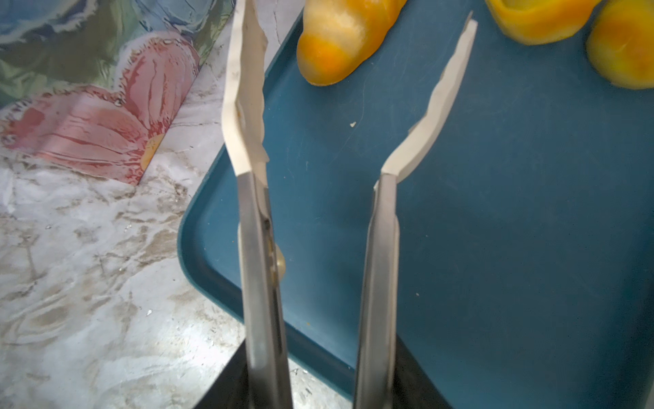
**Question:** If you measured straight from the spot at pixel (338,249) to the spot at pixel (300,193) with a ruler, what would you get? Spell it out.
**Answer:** four centimetres

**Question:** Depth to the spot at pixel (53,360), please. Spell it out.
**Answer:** sixteen centimetres

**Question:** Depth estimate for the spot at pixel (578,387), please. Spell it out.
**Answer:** thirteen centimetres

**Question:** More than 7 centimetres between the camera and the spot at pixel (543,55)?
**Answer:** yes

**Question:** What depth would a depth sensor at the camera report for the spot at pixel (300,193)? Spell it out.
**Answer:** sixteen centimetres

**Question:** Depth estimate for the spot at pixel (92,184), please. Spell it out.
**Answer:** seventeen centimetres

